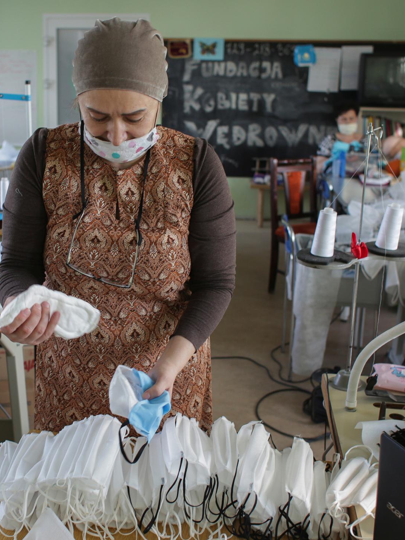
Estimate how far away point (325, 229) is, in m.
1.936
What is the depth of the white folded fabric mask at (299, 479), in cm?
111.0
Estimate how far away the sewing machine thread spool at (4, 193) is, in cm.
285.5
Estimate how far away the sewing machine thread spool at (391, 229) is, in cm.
196.4
